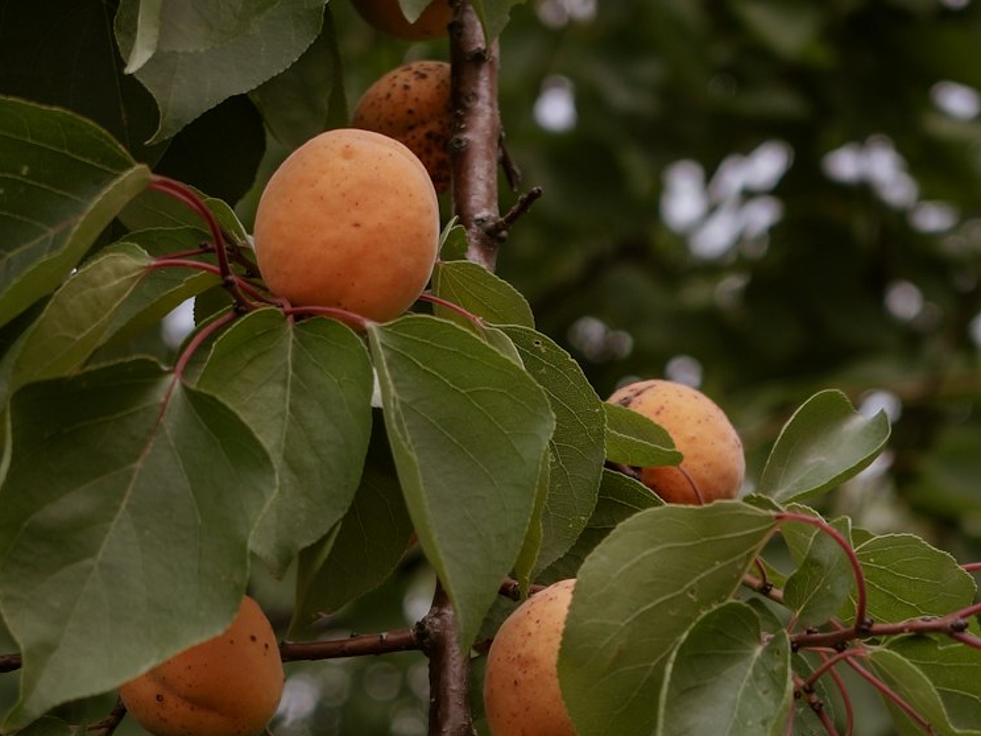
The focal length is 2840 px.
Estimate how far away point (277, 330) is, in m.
0.62
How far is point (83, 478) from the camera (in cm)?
58.7
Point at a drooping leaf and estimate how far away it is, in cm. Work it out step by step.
Location: (116, 522)
Edge pixels: (49, 708), (168, 376)
Size in pixels = sqrt((168 - 49)**2 + (708 - 376)**2) = 353 px
Physical size ~ 7.2 cm
Depth = focal length * physical size / size in pixels = 2840 * 7.2 / 353 = 57.9 cm
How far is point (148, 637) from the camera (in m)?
0.57
